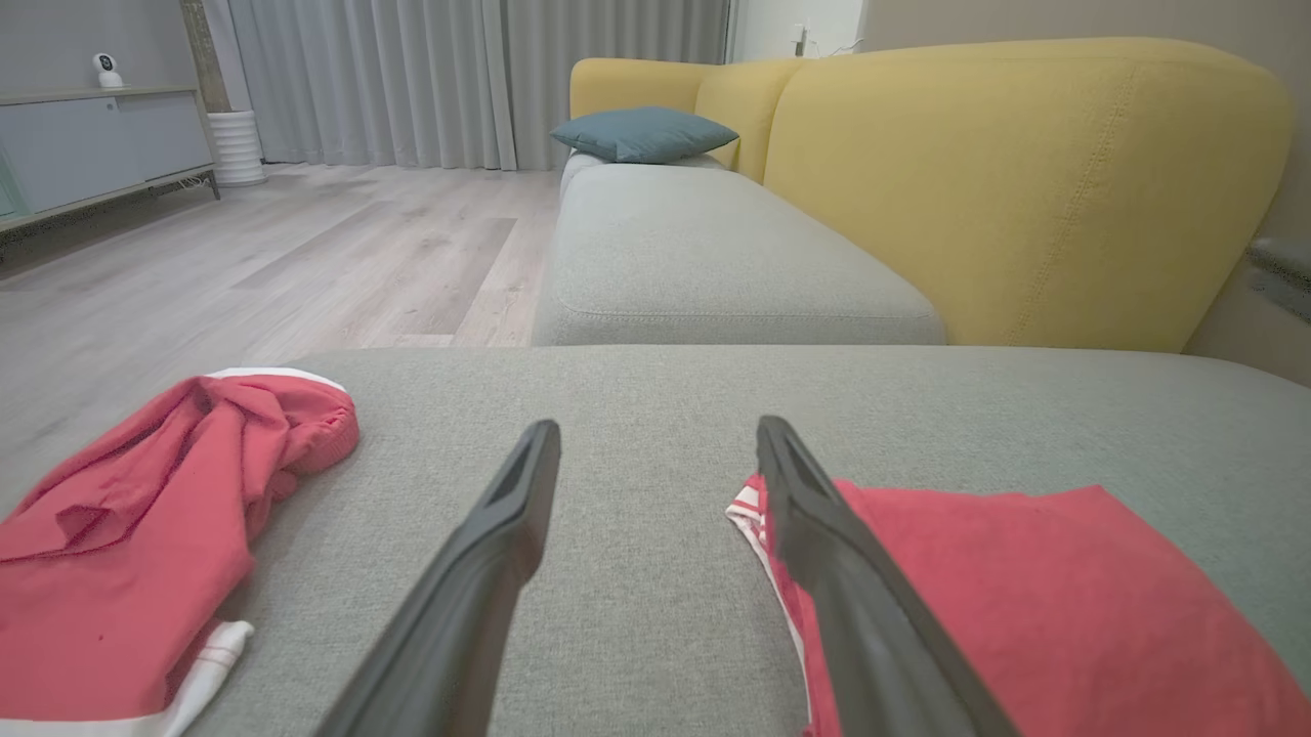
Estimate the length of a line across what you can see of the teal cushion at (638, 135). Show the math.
Real span ≈ 65.2 cm
Opposite edges: (551, 135), (737, 135)
Apparent span = 737 − 551 = 186 px
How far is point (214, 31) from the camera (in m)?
2.677
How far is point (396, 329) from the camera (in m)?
1.277
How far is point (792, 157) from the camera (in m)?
1.330
